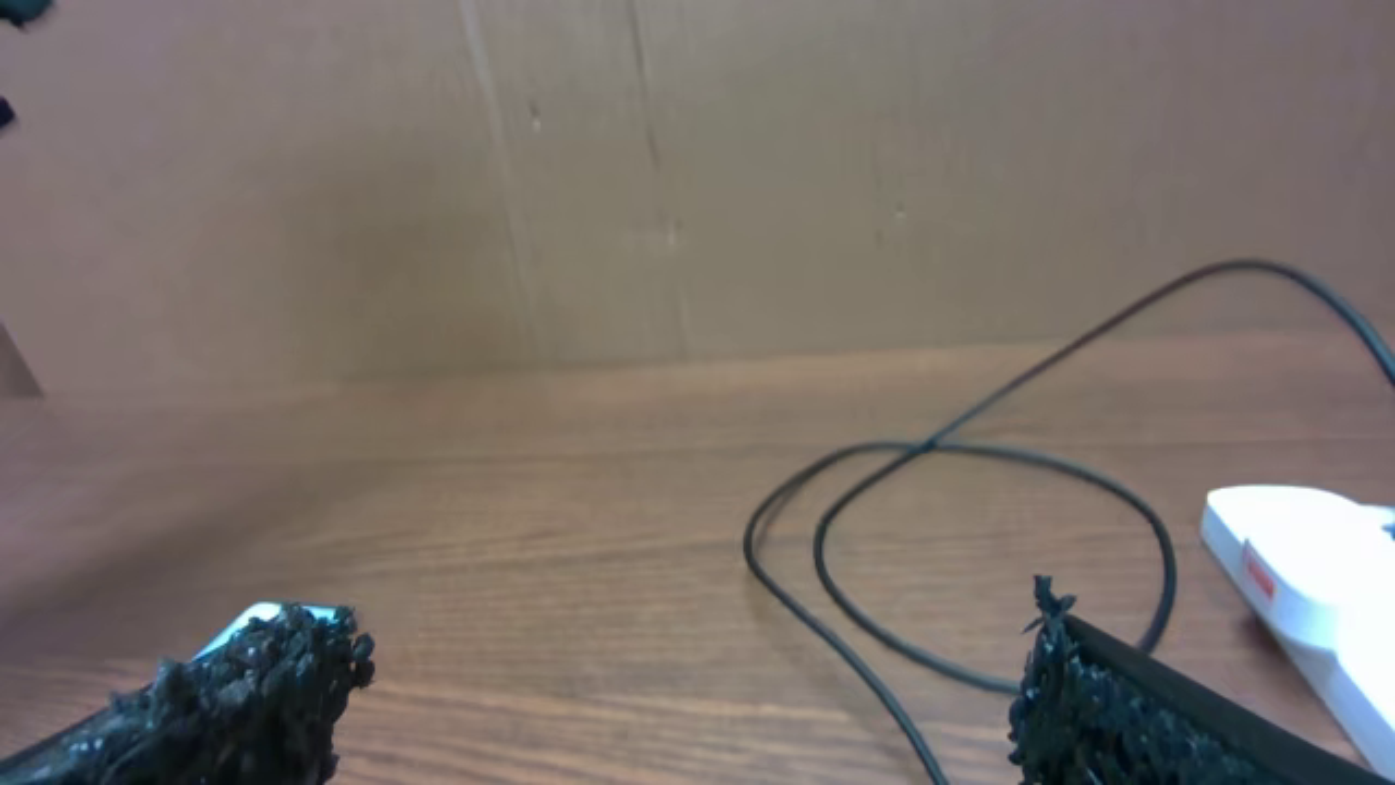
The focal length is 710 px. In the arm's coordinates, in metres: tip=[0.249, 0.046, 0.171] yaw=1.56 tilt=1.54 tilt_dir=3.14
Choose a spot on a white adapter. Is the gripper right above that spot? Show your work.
White adapter: pixel (1300, 544)
Where the gripper would land: below the picture
Error right in the picture: about 0.210 m
Error up in the picture: about 0.142 m
Picture right, in the arm's axes = (cos(yaw), sin(yaw)) = (cos(1.56), sin(1.56)) = (0.011, 1.000)
Picture up, in the arm's axes = (-sin(yaw), cos(yaw)) = (-1.000, 0.011)
Move = error right * picture right + error up * picture up = 0.210 * (0.011, 1.000) + 0.142 * (-1.000, 0.011) = (-0.140, 0.212) m
Target = tip + move = (0.249, 0.046) + (-0.140, 0.212) = (0.109, 0.258) m
Distance to move = sqrt((-0.140)^2 + 0.212^2) = 0.254 m
Lined up (within 0.02 m)? 0.254 >= 0.02, so no
